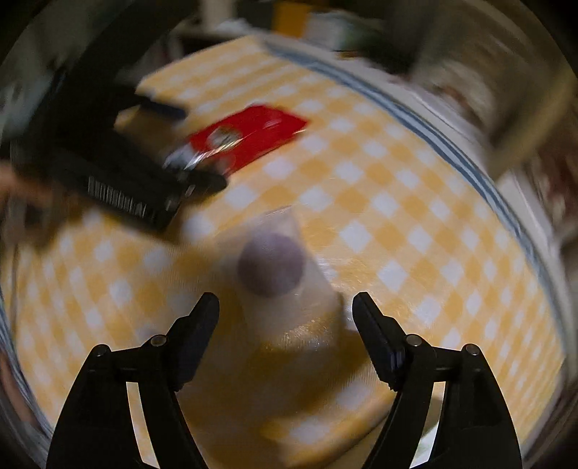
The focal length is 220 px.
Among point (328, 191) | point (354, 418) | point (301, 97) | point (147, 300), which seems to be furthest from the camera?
point (301, 97)

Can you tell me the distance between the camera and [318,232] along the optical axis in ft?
0.49

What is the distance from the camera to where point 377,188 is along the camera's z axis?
0.532 feet

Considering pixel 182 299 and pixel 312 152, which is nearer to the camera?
pixel 182 299

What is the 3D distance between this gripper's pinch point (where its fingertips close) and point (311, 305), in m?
0.02

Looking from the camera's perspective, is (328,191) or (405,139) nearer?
(328,191)

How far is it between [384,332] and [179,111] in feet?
0.76

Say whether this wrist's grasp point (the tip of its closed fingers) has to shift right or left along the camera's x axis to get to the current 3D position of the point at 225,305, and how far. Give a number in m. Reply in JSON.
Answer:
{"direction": "left", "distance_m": 0.038}

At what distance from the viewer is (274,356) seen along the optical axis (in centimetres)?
12.1

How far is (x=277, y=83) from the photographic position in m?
0.21

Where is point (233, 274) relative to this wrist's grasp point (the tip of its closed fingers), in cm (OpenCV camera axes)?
(-3.3, -1.2, 1.0)

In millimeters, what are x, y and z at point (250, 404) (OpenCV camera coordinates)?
(-21, 104, 109)

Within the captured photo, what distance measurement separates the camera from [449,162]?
174 millimetres

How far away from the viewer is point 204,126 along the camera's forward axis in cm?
18.4

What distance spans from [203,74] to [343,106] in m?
0.18

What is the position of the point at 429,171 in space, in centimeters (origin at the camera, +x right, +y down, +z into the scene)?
(13.5, -6.0, 16.9)

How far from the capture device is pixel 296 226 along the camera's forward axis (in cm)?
15.1

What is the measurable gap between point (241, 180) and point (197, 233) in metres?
0.05

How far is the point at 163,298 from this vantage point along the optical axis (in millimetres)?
131

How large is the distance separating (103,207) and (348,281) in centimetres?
21.6

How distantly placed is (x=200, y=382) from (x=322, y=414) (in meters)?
0.08

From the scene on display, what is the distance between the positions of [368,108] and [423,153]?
77 millimetres

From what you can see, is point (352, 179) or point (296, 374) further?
point (352, 179)

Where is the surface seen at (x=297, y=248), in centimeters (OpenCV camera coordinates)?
(0.9, 0.8, 14.6)

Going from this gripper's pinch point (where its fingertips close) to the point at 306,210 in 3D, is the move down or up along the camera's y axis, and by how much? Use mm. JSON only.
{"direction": "up", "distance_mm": 55}

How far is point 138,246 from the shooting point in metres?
0.14

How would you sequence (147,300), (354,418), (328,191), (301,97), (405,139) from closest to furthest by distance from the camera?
(354,418) < (147,300) < (328,191) < (405,139) < (301,97)
